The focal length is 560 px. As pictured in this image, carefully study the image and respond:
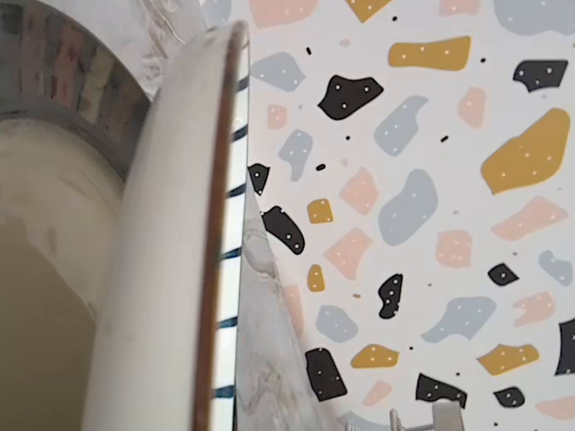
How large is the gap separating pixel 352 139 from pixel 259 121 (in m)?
0.07

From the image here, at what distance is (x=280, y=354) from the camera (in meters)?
0.45

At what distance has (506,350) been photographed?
1.801 feet

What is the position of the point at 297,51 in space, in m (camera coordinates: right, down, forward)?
(0.001, -0.117, 0.468)

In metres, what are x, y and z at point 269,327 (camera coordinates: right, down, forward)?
(-0.017, 0.082, 0.443)

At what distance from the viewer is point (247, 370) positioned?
0.38 m

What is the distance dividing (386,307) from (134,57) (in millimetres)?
338

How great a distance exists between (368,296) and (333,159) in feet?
0.40

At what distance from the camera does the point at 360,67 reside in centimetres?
47.0

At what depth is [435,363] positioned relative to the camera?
56.2cm

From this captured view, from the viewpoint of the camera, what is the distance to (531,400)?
56.3 cm

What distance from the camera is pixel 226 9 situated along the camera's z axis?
45.8 cm

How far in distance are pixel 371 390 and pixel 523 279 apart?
15.9 cm

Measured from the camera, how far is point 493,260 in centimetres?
51.8

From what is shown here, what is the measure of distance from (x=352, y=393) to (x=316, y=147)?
0.24 metres

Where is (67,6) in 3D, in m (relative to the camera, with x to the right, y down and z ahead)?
(-0.096, -0.087, 0.236)

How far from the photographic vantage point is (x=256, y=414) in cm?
37.8

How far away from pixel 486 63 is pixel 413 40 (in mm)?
50
